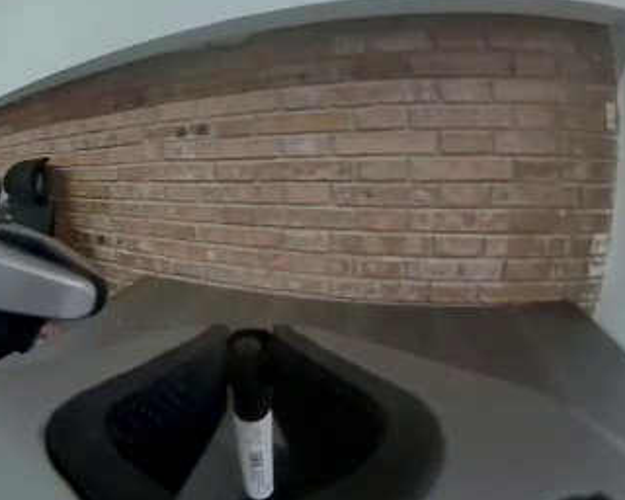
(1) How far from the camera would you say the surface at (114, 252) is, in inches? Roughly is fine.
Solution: 35 inches
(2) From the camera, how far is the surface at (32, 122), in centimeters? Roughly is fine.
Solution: 81 centimeters
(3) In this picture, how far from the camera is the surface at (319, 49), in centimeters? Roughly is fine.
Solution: 59 centimeters
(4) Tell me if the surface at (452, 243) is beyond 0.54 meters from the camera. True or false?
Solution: true
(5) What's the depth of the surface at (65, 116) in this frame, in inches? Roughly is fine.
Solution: 30 inches
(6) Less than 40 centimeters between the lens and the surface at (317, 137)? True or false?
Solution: false
